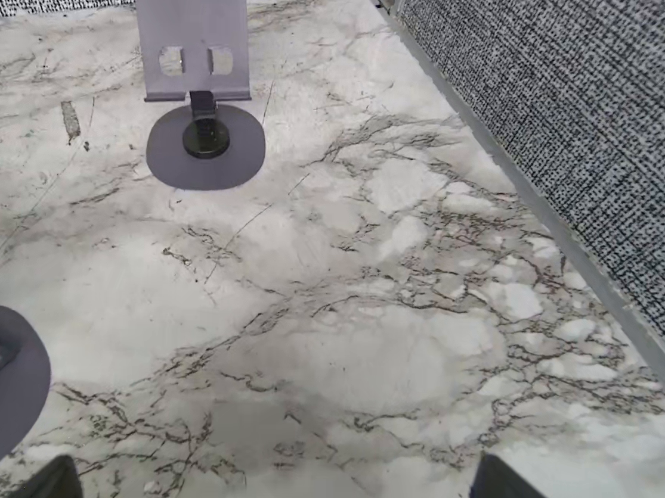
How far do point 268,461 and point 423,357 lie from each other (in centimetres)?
9.4

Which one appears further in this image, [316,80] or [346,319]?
[316,80]

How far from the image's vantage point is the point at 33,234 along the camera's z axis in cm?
21.9

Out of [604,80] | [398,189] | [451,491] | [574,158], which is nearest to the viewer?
[451,491]

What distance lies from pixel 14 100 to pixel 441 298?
336 millimetres

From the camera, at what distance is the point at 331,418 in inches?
7.54

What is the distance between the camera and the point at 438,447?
0.635 ft

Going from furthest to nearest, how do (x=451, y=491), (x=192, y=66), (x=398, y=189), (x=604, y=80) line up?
1. (x=604, y=80)
2. (x=398, y=189)
3. (x=192, y=66)
4. (x=451, y=491)

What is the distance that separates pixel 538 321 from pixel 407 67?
22.9 centimetres

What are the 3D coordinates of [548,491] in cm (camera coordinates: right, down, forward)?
(9.5, 10.2, 19.2)

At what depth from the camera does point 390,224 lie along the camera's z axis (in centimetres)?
26.5

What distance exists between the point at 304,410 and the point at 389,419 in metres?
0.04

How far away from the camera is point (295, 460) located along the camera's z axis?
0.18m

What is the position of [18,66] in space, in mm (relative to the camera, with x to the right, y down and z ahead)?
(-261, -141, 302)

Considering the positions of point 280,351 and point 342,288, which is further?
point 342,288

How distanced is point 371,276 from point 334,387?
2.64 inches

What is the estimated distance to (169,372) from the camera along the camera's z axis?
18.9cm

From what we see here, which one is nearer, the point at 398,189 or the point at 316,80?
the point at 398,189

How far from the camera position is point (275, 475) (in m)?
0.17

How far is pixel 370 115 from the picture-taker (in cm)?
32.3

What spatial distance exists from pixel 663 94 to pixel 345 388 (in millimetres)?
268

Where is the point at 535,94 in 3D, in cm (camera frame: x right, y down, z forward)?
(16.6, -12.1, 36.4)

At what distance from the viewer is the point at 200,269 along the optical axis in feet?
0.73
